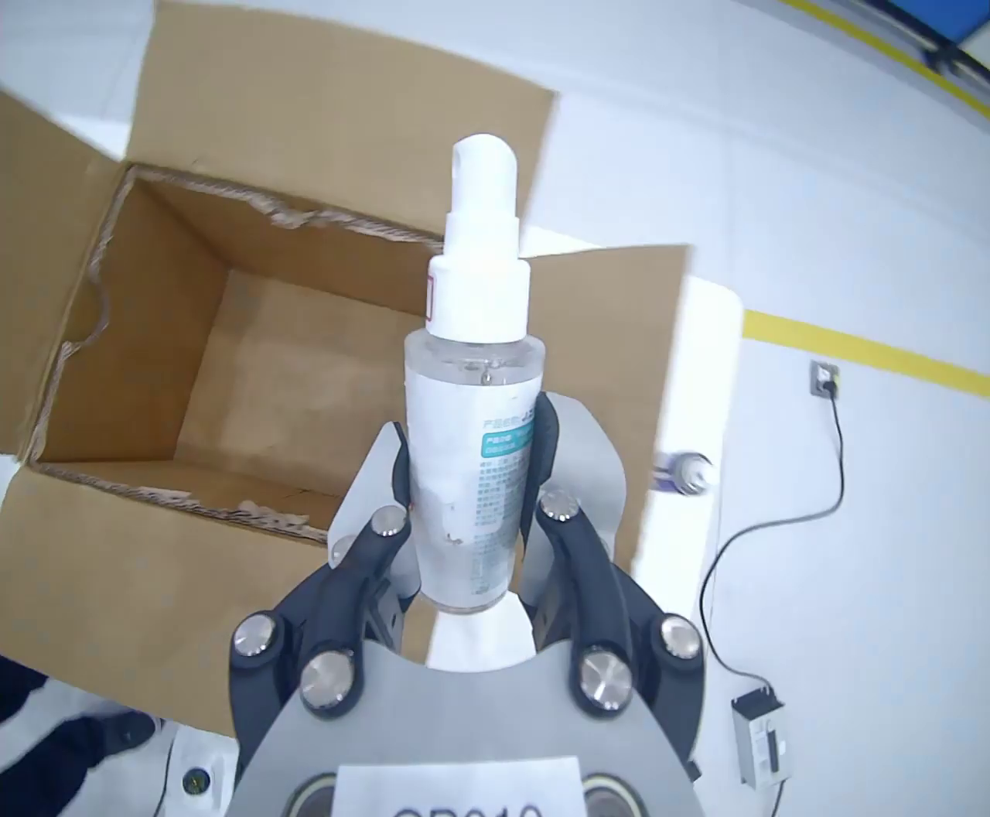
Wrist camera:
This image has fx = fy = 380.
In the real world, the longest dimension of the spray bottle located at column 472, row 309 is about 13.1 cm.
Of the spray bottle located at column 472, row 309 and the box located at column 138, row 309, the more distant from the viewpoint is the box.
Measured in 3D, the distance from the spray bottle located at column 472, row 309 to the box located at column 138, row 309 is 37.3 cm.
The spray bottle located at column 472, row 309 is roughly 3.5 cm across.
